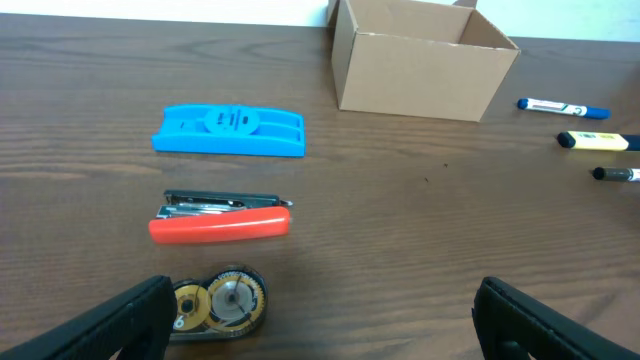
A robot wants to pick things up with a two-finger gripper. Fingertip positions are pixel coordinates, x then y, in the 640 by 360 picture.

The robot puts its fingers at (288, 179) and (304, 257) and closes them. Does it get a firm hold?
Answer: No

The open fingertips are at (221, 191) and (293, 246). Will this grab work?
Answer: No

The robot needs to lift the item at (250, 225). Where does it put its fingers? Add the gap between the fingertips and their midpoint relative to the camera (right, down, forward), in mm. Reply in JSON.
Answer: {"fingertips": [[218, 253], [229, 187]], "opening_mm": 67, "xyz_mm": [-79, 30, 261]}

